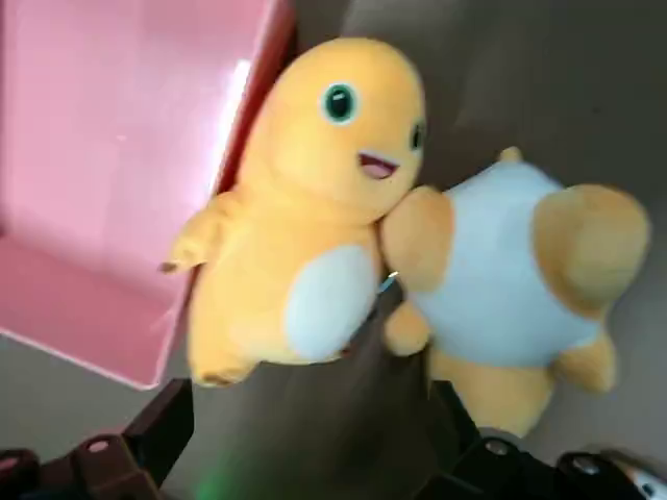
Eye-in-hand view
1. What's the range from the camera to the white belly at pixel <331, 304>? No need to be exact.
The depth is 0.26 m.
